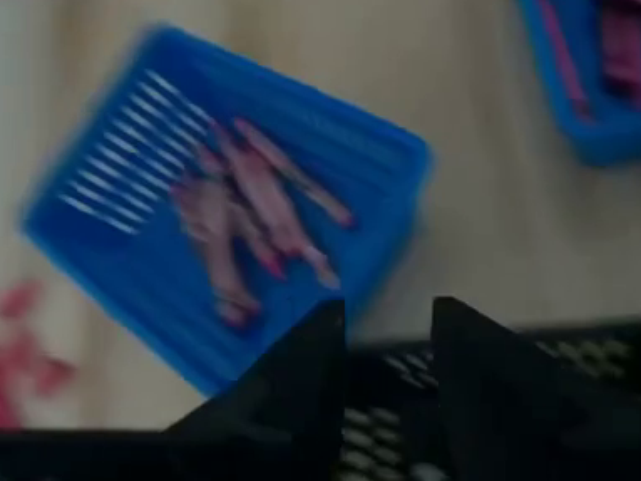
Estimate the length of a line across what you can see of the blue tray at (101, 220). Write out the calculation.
Real size ≈ 11.2 cm
Edges: (139, 335), (311, 90)
Size in pixels = √((311 - 139)² + (335 - 90)²) = 299 px
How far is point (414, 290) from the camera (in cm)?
23.1
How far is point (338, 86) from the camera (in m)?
0.276
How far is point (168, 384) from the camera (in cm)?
25.5
